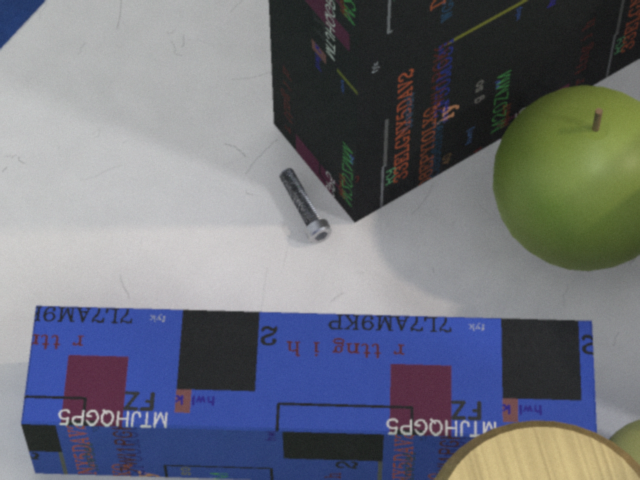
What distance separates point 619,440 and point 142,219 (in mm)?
196

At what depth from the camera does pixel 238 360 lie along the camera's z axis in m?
0.649

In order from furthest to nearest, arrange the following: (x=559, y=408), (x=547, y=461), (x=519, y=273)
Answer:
(x=519, y=273)
(x=559, y=408)
(x=547, y=461)

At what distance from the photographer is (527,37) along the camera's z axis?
69.6cm

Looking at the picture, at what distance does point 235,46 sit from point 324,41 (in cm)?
11.4

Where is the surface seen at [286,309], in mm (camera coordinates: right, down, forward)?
(-12, 25, 704)

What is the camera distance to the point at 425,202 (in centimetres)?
72.8

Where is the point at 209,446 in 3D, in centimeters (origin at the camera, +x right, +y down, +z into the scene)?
(-3.6, 6.7, 64.7)

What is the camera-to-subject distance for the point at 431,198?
72.9cm

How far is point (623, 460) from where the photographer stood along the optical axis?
0.537 metres

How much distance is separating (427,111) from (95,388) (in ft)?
0.499

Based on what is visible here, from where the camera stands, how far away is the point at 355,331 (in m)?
0.655

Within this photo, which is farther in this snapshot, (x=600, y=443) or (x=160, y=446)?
(x=160, y=446)

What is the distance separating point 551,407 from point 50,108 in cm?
23.3

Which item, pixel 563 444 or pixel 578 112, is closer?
pixel 563 444

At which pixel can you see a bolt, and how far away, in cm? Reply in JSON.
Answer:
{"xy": [305, 208], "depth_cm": 71.8}

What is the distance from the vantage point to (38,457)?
65.9 centimetres

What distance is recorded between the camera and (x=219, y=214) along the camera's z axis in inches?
28.55
